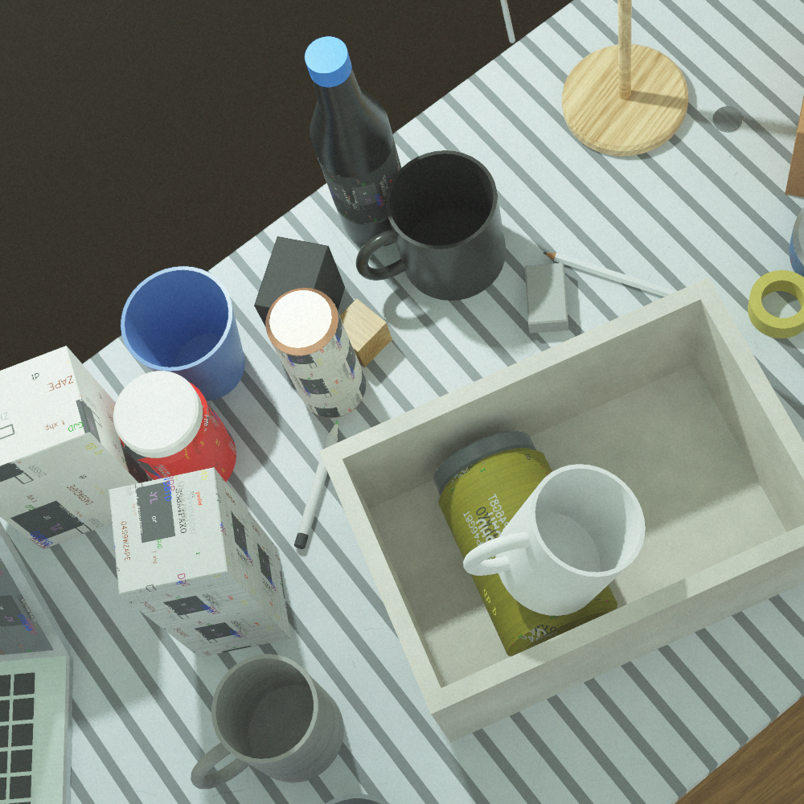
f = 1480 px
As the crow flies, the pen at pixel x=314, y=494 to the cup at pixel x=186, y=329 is 0.18 m.
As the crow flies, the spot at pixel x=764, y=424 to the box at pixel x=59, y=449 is 0.49 m.
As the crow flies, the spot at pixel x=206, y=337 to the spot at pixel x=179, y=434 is 0.16 m.
